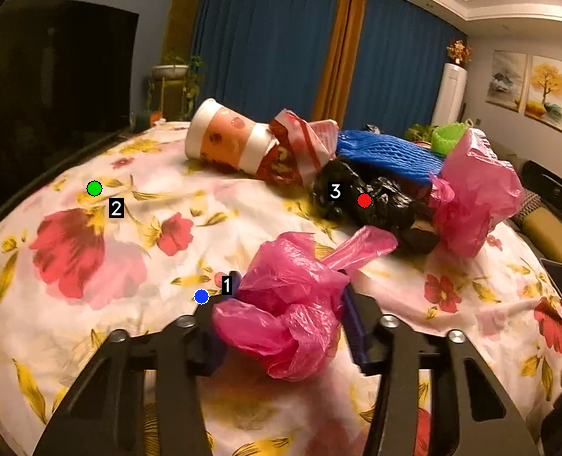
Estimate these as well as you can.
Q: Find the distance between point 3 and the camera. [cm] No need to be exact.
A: about 19 centimetres
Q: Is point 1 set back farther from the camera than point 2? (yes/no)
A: no
